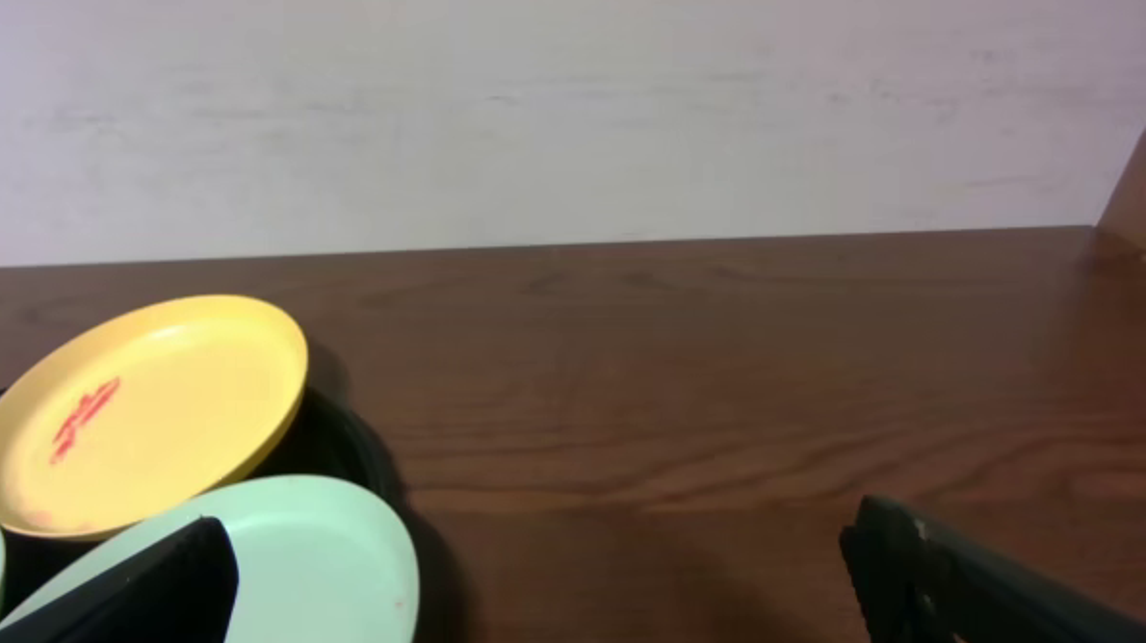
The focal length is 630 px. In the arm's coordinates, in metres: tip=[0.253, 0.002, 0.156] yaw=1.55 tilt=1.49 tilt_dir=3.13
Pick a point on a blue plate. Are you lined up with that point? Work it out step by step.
Blue plate: at (299, 576)
Where the gripper would land if lowered straight down: below the picture
Gap right in the picture ≈ -0.111 m
Gap up in the picture ≈ 0.127 m
Picture right, in the arm's axes = (cos(yaw), sin(yaw)) = (cos(1.55), sin(1.55)) = (0.021, 1.000)
Picture up, in the arm's axes = (-sin(yaw), cos(yaw)) = (-1.000, 0.021)
Move = gap right × picture right + gap up × picture up = -0.111 × (0.021, 1.000) + 0.127 × (-1.000, 0.021) = (-0.129, -0.108) m
New position = tip + move = (0.253, 0.002) + (-0.129, -0.108) = (0.124, -0.106) m
Distance to move = √((-0.129)² + (-0.108)²) = 0.168 m
Lined up (within 0.02 m)? 0.168 ≥ 0.02, so no
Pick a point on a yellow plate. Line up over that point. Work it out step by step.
Yellow plate: at (133, 411)
Where the gripper would land if lowered straight down: below the picture
Gap right in the picture ≈ -0.245 m
Gap up in the picture ≈ 0.238 m
Picture right, in the arm's axes = (cos(yaw), sin(yaw)) = (cos(1.55), sin(1.55)) = (0.021, 1.000)
Picture up, in the arm's axes = (-sin(yaw), cos(yaw)) = (-1.000, 0.021)
Move = gap right × picture right + gap up × picture up = -0.245 × (0.021, 1.000) + 0.238 × (-1.000, 0.021) = (-0.243, -0.240) m
New position = tip + move = (0.253, 0.002) + (-0.243, -0.240) = (0.010, -0.238) m
Distance to move = √((-0.243)² + (-0.240)²) = 0.342 m
Lined up before the move (within 0.02 m)? 0.342 ≥ 0.02, so no
